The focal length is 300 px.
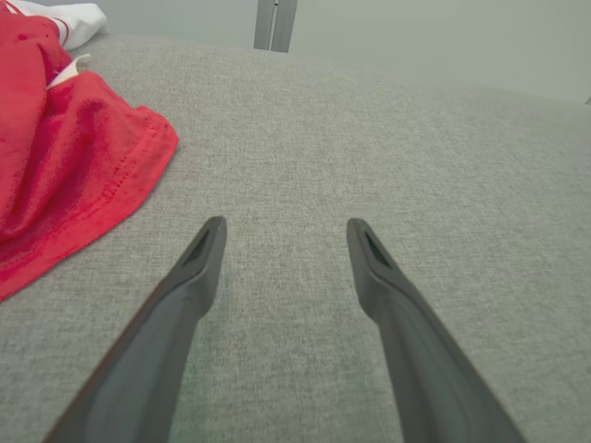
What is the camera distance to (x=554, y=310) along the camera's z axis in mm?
148

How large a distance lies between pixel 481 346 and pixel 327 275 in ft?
0.227

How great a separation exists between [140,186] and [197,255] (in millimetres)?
67

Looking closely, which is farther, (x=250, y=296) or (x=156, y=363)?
(x=250, y=296)

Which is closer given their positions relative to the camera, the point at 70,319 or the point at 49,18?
the point at 70,319

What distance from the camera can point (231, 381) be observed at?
0.100 metres

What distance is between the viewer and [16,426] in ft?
0.260

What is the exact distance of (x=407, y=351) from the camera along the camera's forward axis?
0.065m

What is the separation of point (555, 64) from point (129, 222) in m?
1.091

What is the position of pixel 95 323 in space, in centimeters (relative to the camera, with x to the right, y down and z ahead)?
(-7.0, 3.6, 10.0)

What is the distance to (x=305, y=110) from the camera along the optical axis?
219 mm

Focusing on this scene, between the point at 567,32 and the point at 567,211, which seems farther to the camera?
the point at 567,32

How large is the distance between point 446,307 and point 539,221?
0.107 metres

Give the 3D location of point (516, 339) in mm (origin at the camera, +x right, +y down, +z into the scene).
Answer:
(95, 51, 133)

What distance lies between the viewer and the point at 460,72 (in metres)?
0.744

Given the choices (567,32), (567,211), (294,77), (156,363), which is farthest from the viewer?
(567,32)

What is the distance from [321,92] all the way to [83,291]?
0.219 meters

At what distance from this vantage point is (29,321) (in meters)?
0.095

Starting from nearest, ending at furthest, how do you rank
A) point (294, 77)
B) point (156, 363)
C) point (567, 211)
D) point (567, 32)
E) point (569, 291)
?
point (156, 363) < point (569, 291) < point (567, 211) < point (294, 77) < point (567, 32)

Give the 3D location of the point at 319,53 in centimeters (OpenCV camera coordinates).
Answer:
(5.2, -36.8, 64.3)

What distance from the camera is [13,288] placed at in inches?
3.85

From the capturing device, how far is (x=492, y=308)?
140mm

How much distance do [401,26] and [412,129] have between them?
1.812ft
